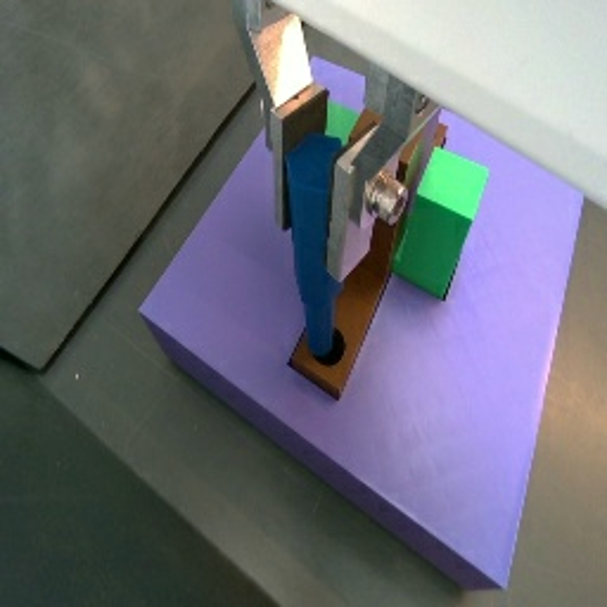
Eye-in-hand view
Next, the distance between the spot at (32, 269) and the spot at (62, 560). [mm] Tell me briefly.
194 millimeters or so.
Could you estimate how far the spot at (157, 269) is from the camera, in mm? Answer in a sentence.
I'd say 316 millimeters.
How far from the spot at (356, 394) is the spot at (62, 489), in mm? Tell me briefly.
Roughly 156 millimeters in a straight line.
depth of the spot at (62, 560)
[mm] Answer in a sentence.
I'd say 145 millimeters.
